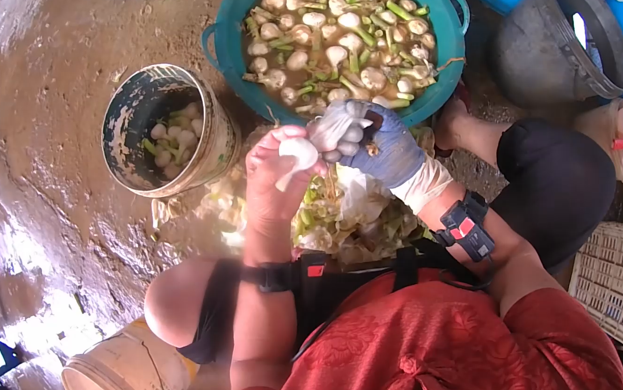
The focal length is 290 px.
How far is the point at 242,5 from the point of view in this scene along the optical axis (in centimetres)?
53.4

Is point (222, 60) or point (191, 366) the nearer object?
point (222, 60)

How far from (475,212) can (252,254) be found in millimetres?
272

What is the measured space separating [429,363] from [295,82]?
1.790 feet

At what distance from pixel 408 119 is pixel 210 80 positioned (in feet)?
1.66

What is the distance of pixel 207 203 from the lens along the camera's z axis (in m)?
0.69

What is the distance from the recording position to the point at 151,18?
0.69m

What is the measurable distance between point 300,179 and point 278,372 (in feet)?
0.76

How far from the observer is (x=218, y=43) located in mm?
519

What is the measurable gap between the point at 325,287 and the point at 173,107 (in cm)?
73.0

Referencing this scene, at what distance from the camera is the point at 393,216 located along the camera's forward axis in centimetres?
56.8

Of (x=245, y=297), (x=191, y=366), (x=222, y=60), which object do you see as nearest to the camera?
(x=245, y=297)

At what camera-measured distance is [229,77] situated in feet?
1.69

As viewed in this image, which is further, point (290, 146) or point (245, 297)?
point (245, 297)

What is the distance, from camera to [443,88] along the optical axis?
511mm

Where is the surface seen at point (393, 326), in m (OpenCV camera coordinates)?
(0.077, 0.120, 0.237)

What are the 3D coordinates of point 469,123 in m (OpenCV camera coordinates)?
(0.327, -0.149, 0.511)

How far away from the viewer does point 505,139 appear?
0.39 metres

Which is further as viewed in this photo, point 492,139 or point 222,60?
point 222,60

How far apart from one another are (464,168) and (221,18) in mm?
668

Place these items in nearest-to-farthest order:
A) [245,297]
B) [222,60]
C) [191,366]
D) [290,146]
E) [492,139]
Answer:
1. [290,146]
2. [245,297]
3. [492,139]
4. [222,60]
5. [191,366]

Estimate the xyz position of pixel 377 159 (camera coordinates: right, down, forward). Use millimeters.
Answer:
(75, -41, 319)

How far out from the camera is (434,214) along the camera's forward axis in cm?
32.7
